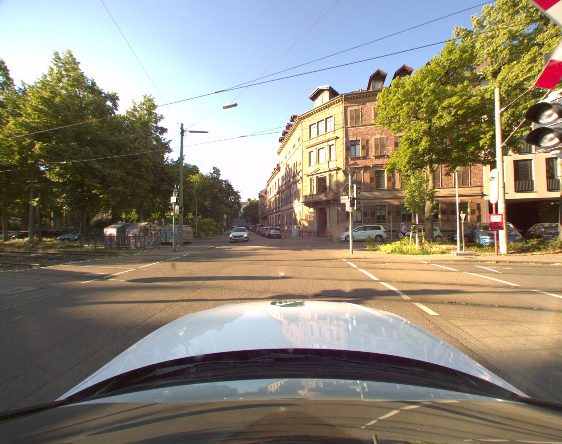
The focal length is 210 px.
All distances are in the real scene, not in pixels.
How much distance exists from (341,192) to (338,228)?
425cm

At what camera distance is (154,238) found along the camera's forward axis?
581 inches

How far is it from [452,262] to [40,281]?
1374 cm

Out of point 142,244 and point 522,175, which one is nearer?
point 142,244

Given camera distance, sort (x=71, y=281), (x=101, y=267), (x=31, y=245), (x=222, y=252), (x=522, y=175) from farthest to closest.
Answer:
1. (x=522, y=175)
2. (x=31, y=245)
3. (x=222, y=252)
4. (x=101, y=267)
5. (x=71, y=281)

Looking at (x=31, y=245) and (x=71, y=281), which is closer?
(x=71, y=281)

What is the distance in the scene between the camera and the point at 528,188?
68.8ft

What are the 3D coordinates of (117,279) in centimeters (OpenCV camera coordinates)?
(-493, 171, 620)

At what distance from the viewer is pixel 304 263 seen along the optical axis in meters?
8.43

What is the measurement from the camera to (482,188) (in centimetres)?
2183

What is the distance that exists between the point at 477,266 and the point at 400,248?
4.10 m

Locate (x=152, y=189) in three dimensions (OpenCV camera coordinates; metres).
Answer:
(-14.49, -3.39, 23.05)

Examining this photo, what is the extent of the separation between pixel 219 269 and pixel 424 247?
10.6 metres

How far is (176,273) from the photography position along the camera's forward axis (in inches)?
269

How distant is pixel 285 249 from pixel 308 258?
3888mm

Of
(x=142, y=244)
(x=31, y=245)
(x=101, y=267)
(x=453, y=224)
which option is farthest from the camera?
(x=453, y=224)

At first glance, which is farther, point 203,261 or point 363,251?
point 363,251

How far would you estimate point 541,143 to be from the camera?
241 centimetres

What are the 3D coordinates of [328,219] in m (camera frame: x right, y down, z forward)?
(5.43, -0.19, 26.09)

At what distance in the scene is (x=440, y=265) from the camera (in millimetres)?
7511

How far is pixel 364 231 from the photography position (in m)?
20.5

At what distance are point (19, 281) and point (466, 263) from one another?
14698 mm

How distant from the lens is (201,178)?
44.0 meters
